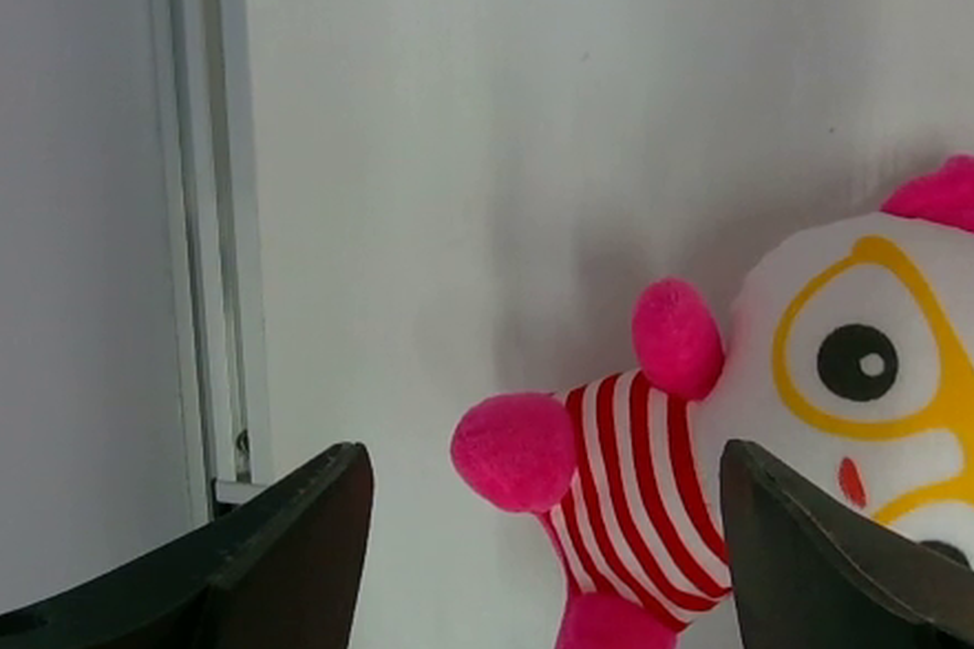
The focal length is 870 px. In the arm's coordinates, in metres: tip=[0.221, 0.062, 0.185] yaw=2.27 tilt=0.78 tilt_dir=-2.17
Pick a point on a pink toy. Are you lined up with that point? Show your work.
Pink toy: at (886, 365)
Spot straight below the gripper: (646, 372)
Offset right in the image ≈ 0.065 m
Offset up in the image ≈ 0.007 m
Image right, in the arm's axes = (cos(yaw), sin(yaw)) = (cos(2.27), sin(2.27)) = (-0.644, 0.765)
Image up, in the arm's axes = (-sin(yaw), cos(yaw)) = (-0.765, -0.644)
Move = offset right · image right + offset up · image up = 0.065 · (-0.644, 0.765) + 0.007 · (-0.765, -0.644) = (-0.047, 0.045) m
Target = tip + move = (0.221, 0.062) + (-0.047, 0.045) = (0.174, 0.107) m
Length of the move = √((-0.047)² + 0.045²) = 0.065 m
Lined up (within 0.02 m)? 0.065 ≥ 0.02, so no
